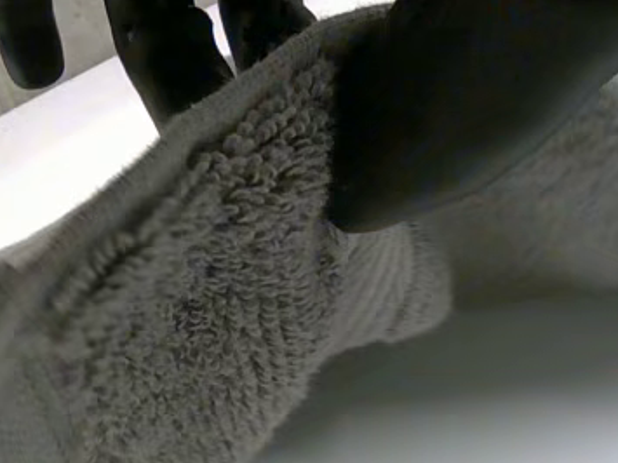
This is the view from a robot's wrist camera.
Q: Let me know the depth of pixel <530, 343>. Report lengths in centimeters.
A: 24.8 cm
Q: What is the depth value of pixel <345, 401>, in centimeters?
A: 24.1 cm
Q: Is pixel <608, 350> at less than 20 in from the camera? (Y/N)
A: Y
